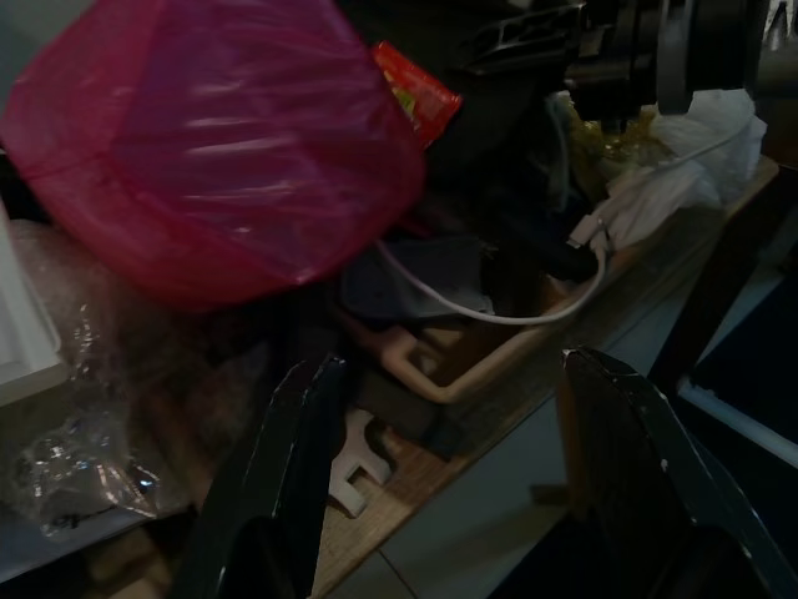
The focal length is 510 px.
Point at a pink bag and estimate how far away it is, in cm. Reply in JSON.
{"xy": [212, 137], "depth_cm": 17.9}
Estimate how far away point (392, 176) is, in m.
0.23
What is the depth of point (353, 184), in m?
0.21
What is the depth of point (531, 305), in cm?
31.5
